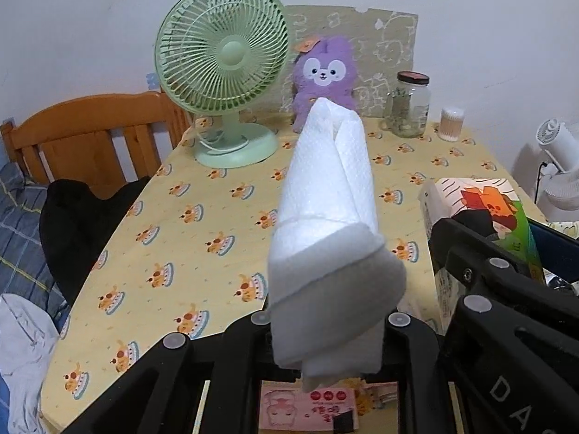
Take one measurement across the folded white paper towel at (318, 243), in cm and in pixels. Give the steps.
Actual span ~ 2.6 cm
Opposite edges: (270, 247), (384, 239)
Apparent span = sqrt((384 - 270)**2 + (247 - 239)**2) = 114 px
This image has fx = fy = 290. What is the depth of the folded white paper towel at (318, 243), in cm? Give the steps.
Depth = focal length * actual span / apparent span = 290 * 2.6 / 114 = 6.6 cm
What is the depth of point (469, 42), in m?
0.60
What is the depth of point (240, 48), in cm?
35.1
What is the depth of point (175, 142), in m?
0.67
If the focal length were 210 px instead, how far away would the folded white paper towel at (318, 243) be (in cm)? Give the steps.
Depth = focal length * actual span / apparent span = 210 * 2.6 / 114 = 4.8 cm
